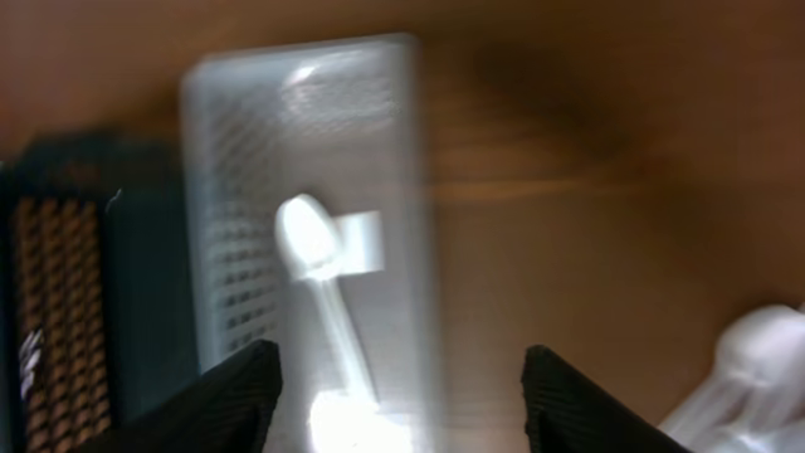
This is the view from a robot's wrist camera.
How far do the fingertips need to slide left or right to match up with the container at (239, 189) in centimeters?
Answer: left 10.8
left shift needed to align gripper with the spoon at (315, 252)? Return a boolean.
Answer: true
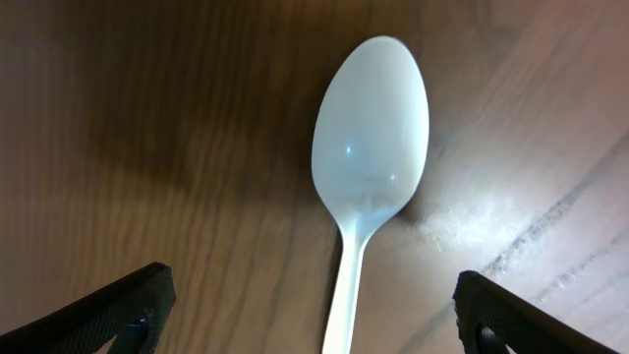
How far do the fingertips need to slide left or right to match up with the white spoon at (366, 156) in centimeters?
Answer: right 1.8
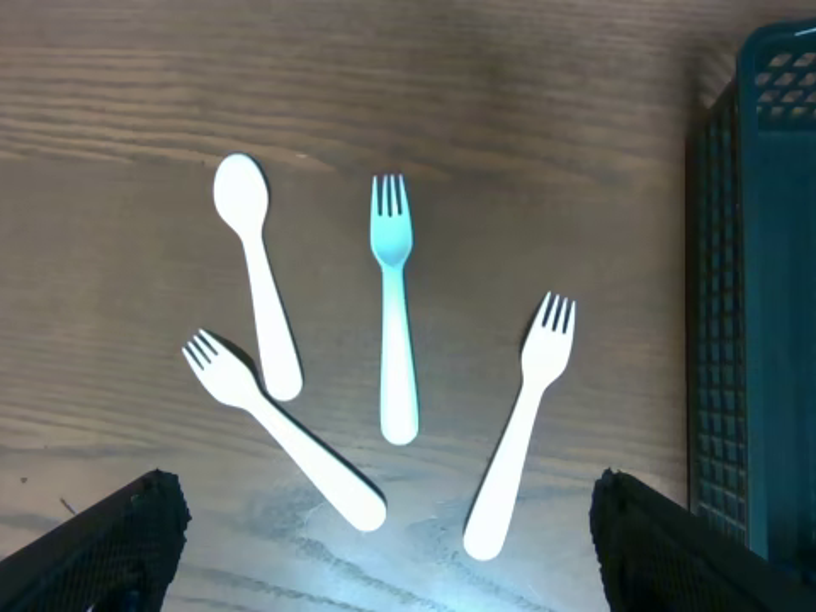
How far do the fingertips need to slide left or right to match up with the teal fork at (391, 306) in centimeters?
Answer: right 0.6
